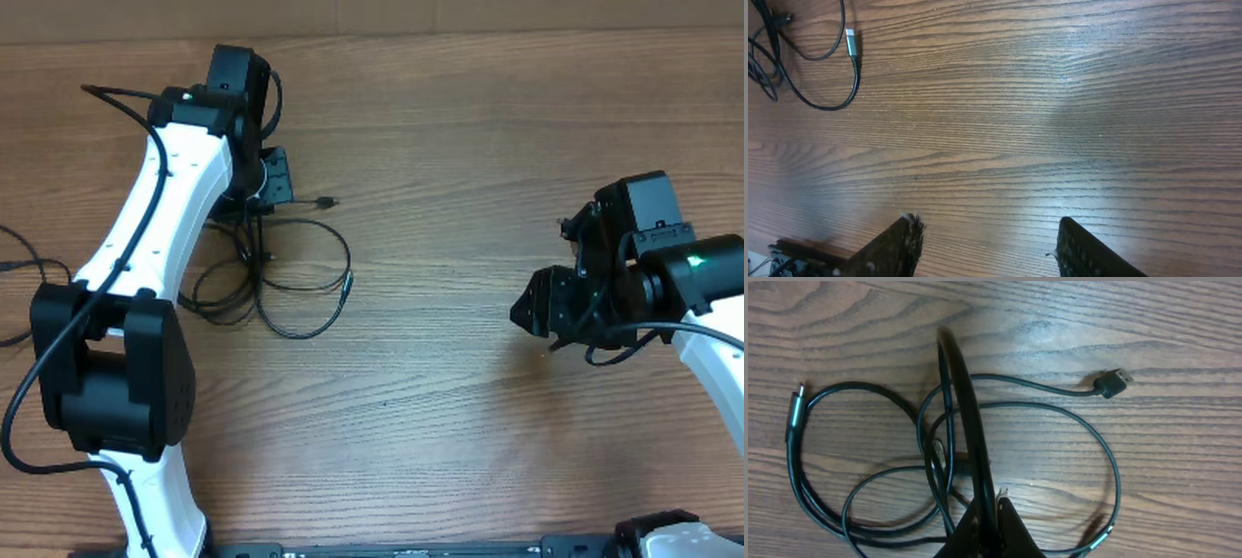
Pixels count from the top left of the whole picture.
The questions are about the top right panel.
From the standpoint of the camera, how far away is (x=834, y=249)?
43.2 centimetres

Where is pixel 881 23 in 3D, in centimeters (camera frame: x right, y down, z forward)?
(-11.9, -12.2, 26.6)

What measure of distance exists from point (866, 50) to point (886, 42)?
31 mm

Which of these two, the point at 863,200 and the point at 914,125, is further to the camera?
the point at 863,200

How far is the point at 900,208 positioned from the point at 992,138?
0.576ft

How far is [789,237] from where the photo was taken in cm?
48.2

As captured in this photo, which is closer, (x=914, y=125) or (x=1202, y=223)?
(x=1202, y=223)

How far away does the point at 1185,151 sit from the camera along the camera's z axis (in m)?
0.194

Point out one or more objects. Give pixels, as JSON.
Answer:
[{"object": "cables", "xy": [826, 108]}]

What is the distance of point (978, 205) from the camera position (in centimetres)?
28.5

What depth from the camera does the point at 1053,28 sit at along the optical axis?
0.205m

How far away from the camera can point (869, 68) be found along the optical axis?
0.950 ft

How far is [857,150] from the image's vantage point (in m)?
0.336

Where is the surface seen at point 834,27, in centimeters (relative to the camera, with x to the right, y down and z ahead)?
(-18.6, -13.0, 29.2)

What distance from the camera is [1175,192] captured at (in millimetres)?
205

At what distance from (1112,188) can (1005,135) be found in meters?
0.109

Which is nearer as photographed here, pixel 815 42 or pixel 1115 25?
pixel 1115 25

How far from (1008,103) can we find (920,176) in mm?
147
